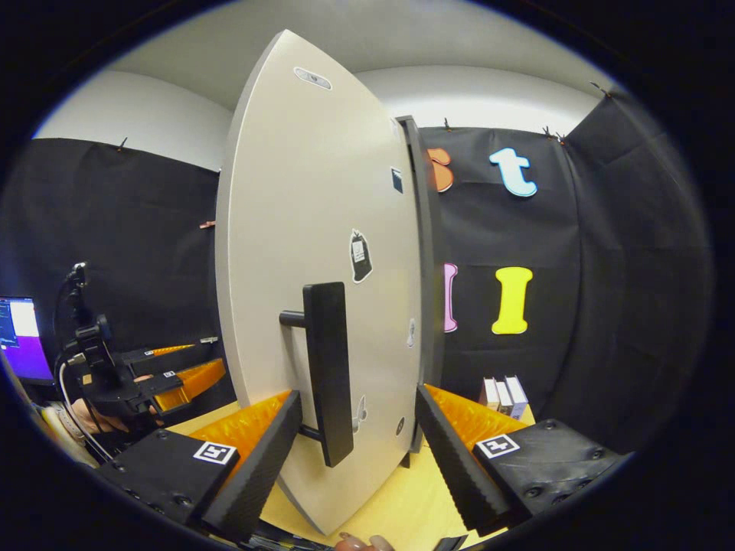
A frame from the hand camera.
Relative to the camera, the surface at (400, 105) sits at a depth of 0.95 meters.
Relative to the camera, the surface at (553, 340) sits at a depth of 0.72 meters.
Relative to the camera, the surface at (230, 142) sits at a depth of 0.11 meters.
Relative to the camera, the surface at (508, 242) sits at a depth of 0.79 meters.
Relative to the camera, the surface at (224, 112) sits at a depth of 1.32 meters.
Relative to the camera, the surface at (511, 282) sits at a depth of 0.79 meters.
